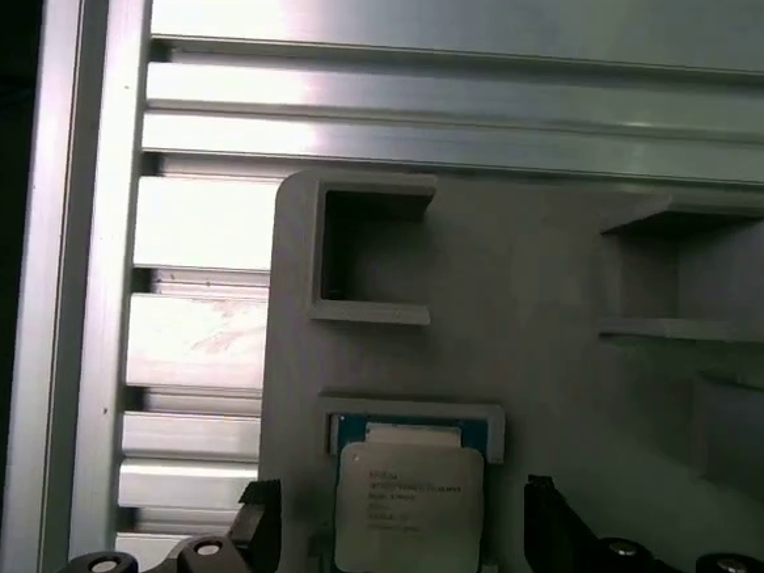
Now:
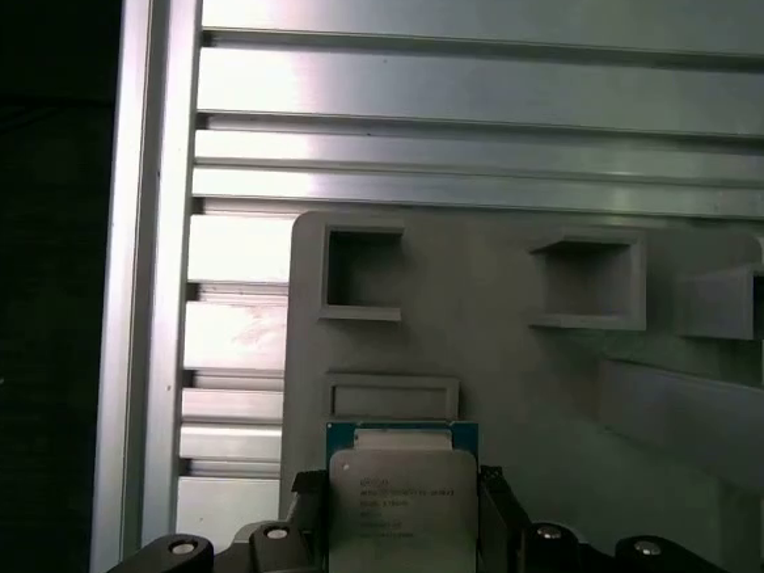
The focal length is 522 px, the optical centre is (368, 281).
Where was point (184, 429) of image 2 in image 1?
[125, 467]
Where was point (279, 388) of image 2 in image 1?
[256, 414]
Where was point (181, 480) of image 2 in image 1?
[120, 536]
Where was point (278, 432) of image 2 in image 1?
[253, 472]
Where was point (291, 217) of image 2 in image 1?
[276, 181]
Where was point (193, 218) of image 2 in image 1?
[143, 180]
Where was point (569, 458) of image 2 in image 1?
[652, 517]
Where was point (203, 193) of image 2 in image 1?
[157, 147]
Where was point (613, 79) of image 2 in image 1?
[715, 2]
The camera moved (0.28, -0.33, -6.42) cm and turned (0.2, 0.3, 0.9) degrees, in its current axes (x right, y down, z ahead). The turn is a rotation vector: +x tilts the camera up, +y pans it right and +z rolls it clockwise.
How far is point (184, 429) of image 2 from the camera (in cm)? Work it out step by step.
Match in image 1: (125, 467)
Lens distortion: small
Without the rotation = (125, 467) rotated by (-0.2, -0.3, -0.9) degrees = (124, 473)
Disparity in x = 124 - 184 = -60 px
Pixels from centre = 124 - 368 = -244 px
Depth = (focal length * move right - pixels from centre * move ahead) / disparity = (522 * 0.28 - (-244) * (-6.42)) / (-60) = (146.16 - 1566.48) / (-60) = -1420.32 / (-60) = 23.7 cm
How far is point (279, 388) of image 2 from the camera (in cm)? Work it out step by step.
Match in image 1: (256, 414)
Lens distortion: small
Without the rotation = (256, 414) rotated by (-0.2, -0.3, -0.9) degrees = (255, 418)
Disparity in y = 418 - 388 = 30 px
Pixels from centre = 418 - 281 = 137 px
Depth = (focal length * move down - pixels from centre * move ahead) / disparity = (522 * (-0.33) - 137 * (-6.42)) / 30 = (-172.26 - (-879.54)) / 30 = 707.28 / 30 = 23.6 cm
